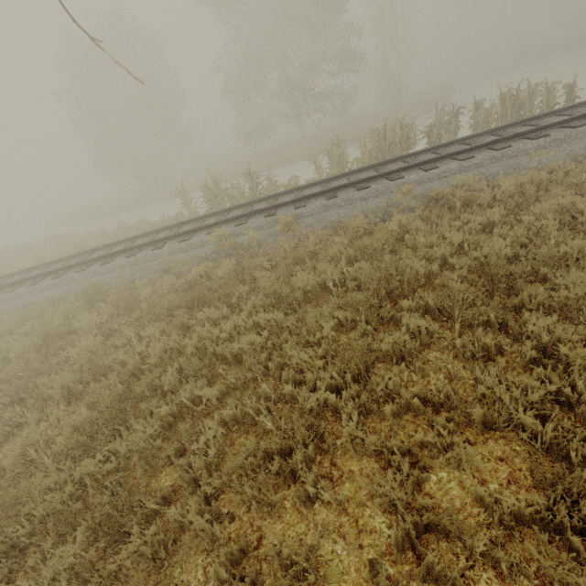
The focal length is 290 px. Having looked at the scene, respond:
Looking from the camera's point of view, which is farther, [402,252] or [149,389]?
[402,252]

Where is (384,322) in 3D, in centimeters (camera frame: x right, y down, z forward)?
(148, 48, 477)

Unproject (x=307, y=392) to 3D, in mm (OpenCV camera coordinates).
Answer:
(175, 1224, 3611)

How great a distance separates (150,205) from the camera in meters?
25.5

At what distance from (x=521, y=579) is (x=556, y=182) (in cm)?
775

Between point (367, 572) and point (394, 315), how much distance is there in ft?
10.2

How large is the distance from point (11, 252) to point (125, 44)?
23608 mm

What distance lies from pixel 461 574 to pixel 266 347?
3.31m

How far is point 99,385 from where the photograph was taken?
4891mm

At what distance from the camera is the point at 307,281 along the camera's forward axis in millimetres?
5719

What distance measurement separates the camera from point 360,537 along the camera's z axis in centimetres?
257

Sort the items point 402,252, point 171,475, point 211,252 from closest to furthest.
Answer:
point 171,475, point 402,252, point 211,252

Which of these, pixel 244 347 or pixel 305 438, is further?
pixel 244 347

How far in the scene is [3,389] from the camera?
5.45 meters

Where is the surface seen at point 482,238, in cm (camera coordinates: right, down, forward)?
(341, -98, 526)

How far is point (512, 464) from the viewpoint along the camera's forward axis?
106 inches

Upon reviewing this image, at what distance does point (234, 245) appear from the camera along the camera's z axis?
837 cm

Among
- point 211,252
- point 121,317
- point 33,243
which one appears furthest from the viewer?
point 33,243

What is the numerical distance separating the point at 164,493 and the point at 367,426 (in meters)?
2.39

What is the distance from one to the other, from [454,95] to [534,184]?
3162 cm

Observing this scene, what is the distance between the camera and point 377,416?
345 centimetres

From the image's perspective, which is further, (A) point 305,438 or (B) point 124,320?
(B) point 124,320

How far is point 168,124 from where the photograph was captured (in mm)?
33688
